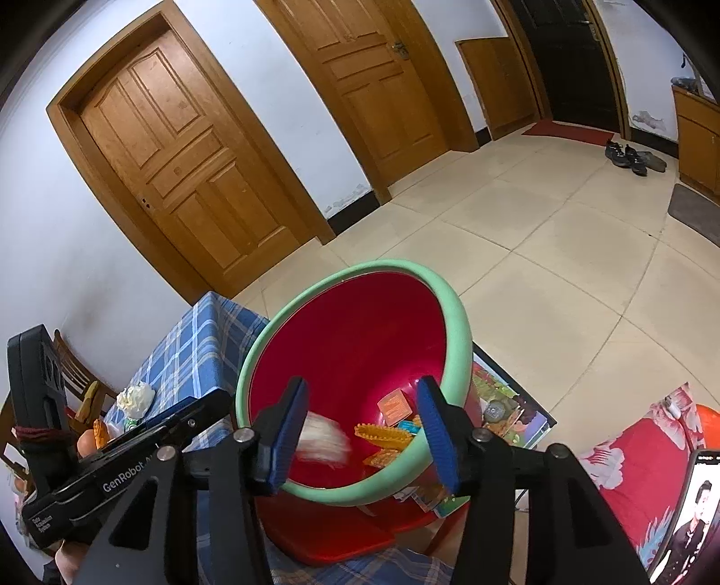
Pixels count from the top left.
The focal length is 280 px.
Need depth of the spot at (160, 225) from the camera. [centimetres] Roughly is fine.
135 centimetres

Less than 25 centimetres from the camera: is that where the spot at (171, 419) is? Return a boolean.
true

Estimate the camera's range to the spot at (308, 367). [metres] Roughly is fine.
0.36 metres

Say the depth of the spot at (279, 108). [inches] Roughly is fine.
45 inches

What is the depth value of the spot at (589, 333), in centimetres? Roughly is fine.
59 centimetres

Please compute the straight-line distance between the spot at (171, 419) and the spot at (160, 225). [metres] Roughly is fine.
1.80 metres

